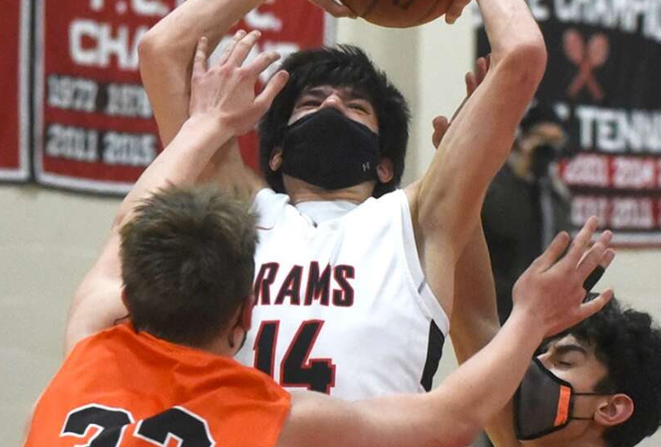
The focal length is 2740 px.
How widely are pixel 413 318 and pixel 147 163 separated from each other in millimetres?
6347

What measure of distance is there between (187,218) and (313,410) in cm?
39

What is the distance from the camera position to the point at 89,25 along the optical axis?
12072 millimetres

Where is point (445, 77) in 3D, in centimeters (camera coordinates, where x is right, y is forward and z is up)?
(52, 1240, 66)

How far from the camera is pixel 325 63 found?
655cm

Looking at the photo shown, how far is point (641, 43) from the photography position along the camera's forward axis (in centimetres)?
1312

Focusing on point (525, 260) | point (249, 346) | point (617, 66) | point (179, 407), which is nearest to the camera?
point (179, 407)

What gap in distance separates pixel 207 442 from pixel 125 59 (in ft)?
25.2

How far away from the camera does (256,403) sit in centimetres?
461

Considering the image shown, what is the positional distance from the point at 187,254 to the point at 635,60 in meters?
8.70

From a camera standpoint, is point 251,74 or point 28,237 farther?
point 28,237

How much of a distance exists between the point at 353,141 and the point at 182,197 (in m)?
1.51

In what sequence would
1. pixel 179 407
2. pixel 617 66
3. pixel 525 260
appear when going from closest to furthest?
pixel 179 407, pixel 525 260, pixel 617 66

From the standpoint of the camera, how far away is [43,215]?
472 inches

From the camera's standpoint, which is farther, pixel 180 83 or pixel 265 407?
pixel 180 83

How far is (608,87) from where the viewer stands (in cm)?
1300

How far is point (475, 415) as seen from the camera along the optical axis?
491 centimetres

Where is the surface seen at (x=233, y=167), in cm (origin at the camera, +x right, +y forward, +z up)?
(-22, 636, 13)

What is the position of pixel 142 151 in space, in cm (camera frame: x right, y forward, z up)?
(-83, 1207, 32)

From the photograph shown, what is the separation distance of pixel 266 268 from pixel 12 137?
20.3ft

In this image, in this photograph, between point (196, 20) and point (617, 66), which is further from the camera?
point (617, 66)

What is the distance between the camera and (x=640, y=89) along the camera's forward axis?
43.0 feet

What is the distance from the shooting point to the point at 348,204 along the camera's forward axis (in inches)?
248
